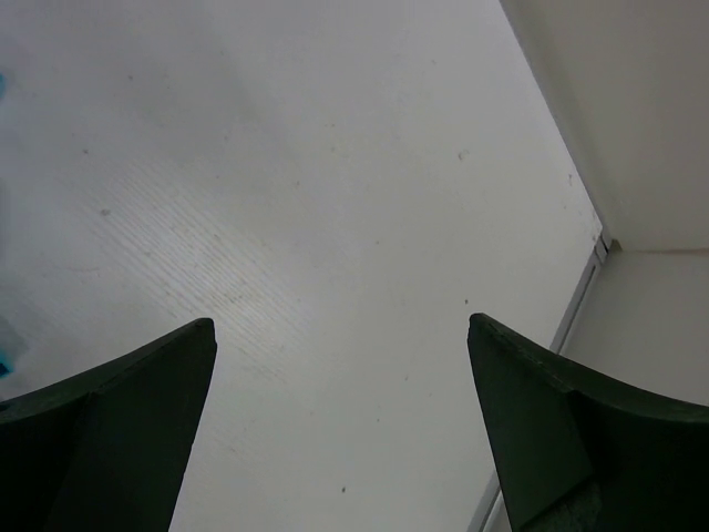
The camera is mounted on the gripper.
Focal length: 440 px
Operator: I need to know which is nearer the camera, the metal rail at (588, 277) or the surface at (305, 68). Use a full sentence.
Robot: Of the metal rail at (588, 277) and the surface at (305, 68), nearest the camera position is the surface at (305, 68).
Operator: For this image, determine the depth of the surface at (193, 254). Measure in cm. Use a full sentence.
Robot: By my estimate, the surface at (193, 254) is 27.9 cm from the camera.
Operator: Depth-wise, which is further back, the surface at (322, 103) or the surface at (186, 142)? Use a full sentence.
Robot: Comparing how far the surface at (322, 103) and the surface at (186, 142) are from the camera, the farther is the surface at (322, 103).
